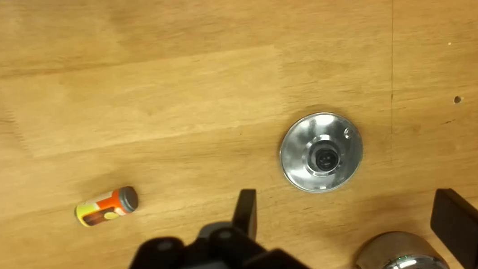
Edge to edge, how wide is the silvery round lid? 9.6 centimeters
